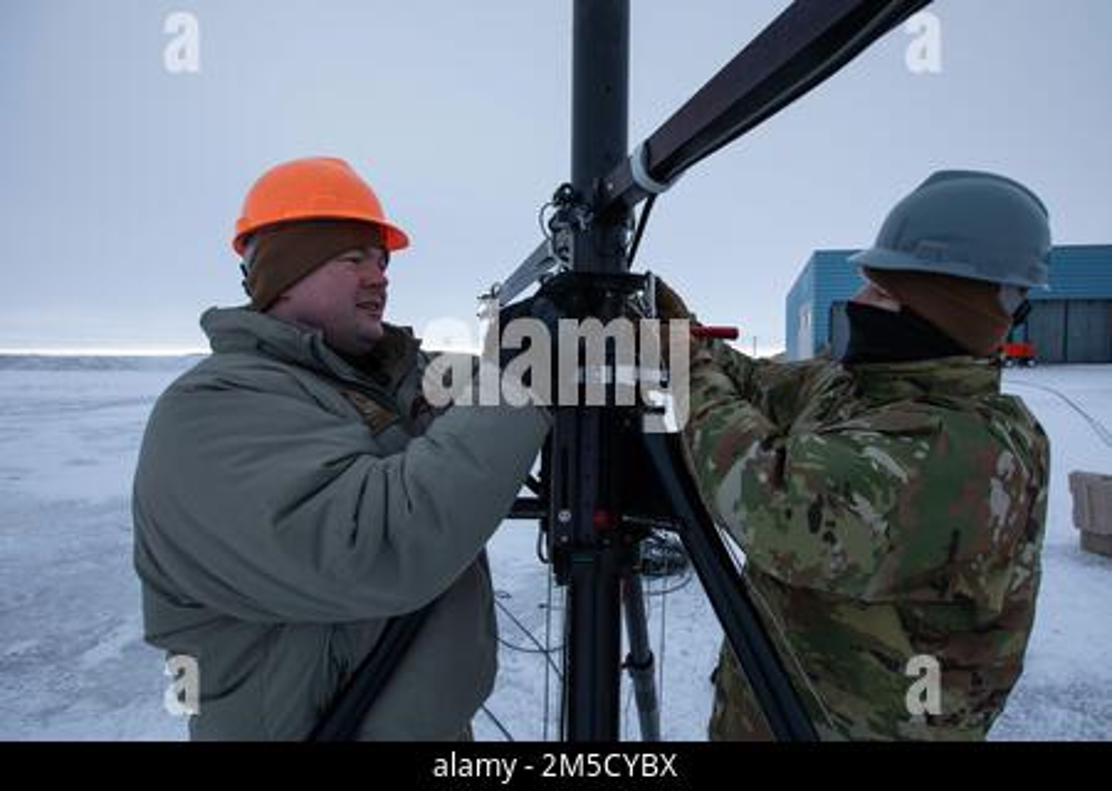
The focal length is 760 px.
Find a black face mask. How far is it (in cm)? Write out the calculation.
Pixel: (893, 337)
Edge pixels: (851, 329), (967, 352)
Apparent span = sqrt((967 - 851)**2 + (352 - 329)**2) = 118 px
Actual span ~ 20.2 cm
Distance from the camera = focal length * actual span / apparent span = 760 * 20.2 / 118 = 130.1 cm
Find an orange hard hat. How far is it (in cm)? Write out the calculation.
Pixel: (312, 198)
Edge pixels: (245, 198), (381, 206)
Apparent span = sqrt((381 - 245)**2 + (206 - 198)**2) = 136 px
Actual span ~ 24.4 cm
Distance from the camera = focal length * actual span / apparent span = 760 * 24.4 / 136 = 136.4 cm
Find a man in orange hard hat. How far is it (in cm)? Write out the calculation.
Pixel: (322, 490)
Edge pixels: (307, 159), (362, 737)
Apparent span = sqrt((362 - 307)**2 + (737 - 159)**2) = 581 px
Actual span ~ 87.2 cm
Distance from the camera = focal length * actual span / apparent span = 760 * 87.2 / 581 = 114.1 cm
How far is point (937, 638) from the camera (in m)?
1.285
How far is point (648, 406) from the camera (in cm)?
133.4
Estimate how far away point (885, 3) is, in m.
0.821
